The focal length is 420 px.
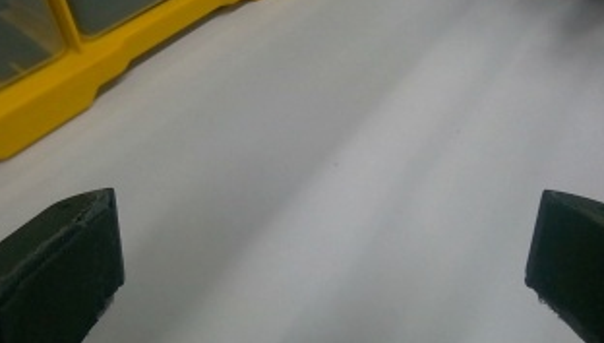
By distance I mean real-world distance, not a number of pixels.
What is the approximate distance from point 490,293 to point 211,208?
0.122 m

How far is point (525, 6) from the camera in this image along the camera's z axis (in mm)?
326

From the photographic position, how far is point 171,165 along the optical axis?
19.9 cm

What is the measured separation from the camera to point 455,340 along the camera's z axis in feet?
0.519

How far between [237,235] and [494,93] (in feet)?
0.584

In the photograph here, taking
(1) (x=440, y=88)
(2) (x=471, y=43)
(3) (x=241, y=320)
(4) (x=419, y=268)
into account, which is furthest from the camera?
(2) (x=471, y=43)

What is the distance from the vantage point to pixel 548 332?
0.163 m

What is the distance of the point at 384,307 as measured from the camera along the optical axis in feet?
0.538

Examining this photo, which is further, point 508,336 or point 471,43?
point 471,43

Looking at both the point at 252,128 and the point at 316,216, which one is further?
the point at 252,128

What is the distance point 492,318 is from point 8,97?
0.226 meters

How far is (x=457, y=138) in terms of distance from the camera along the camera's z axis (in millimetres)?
227

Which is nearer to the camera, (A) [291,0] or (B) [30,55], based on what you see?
(B) [30,55]

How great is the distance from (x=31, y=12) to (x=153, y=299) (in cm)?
13.6

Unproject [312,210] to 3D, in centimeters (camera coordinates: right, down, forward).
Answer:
(0.5, 1.8, 19.0)

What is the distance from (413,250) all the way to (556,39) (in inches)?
8.52

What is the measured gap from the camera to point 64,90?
0.650 ft

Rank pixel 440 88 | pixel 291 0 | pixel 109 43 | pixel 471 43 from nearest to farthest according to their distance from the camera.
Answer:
pixel 109 43, pixel 440 88, pixel 471 43, pixel 291 0

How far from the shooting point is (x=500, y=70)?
0.271 metres

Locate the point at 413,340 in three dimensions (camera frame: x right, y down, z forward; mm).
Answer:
(41, 63, 157)

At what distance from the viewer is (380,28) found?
292mm

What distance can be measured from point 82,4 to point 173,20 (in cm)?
5.6

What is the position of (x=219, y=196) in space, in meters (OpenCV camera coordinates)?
(-0.038, 0.012, 0.191)
